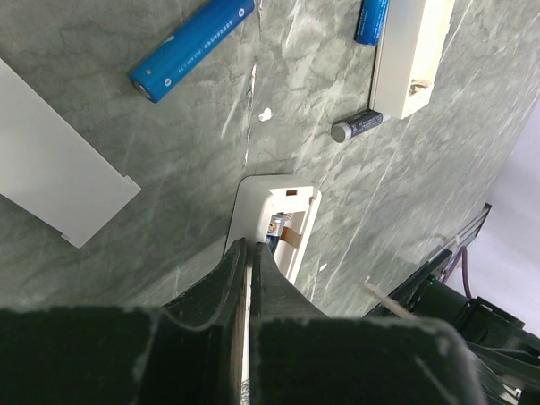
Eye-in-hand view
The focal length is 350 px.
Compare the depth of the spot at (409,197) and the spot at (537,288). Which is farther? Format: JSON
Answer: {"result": "spot at (537,288)"}
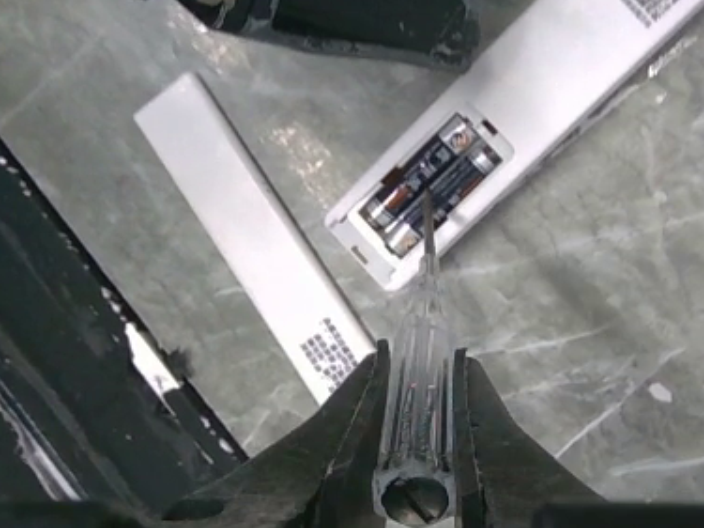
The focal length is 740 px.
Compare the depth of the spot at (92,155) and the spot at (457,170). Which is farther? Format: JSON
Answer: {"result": "spot at (92,155)"}
